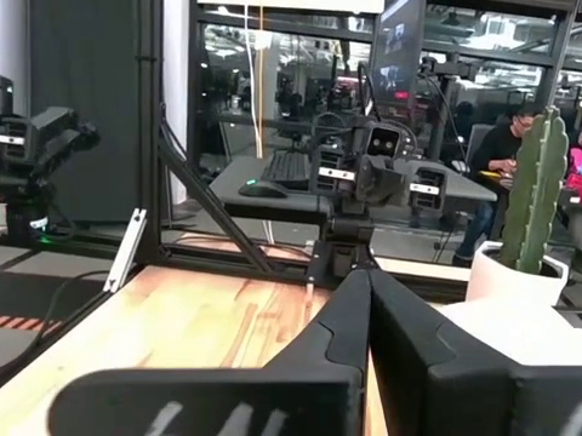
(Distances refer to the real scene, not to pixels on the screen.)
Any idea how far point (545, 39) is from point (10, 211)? 418.7 cm
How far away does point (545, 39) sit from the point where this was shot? 336.6 cm
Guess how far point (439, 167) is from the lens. 53.7 cm
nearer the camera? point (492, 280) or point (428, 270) point (492, 280)
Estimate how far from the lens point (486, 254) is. 61.0 cm
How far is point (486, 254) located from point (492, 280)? 6.9 cm
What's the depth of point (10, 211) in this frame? 77.9 cm
